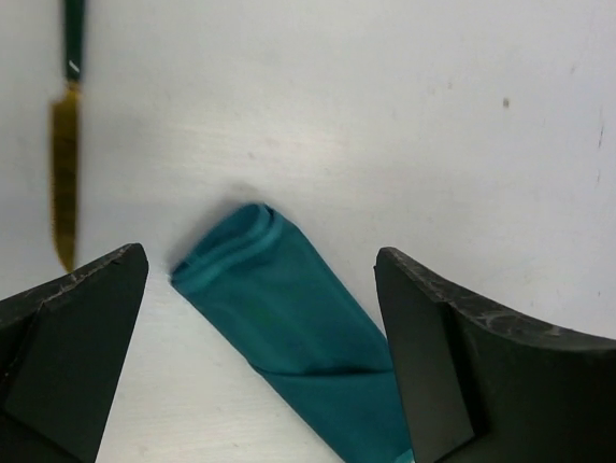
Tell me how far the end effector's fingertips are from the plain teal soft-cloth napkin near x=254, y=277. [inches] Tell me briefly.

approx 5.0 inches

Please estimate the fingertips' distance from the knife. [inches] Tell me briefly.

6.6 inches, roughly.

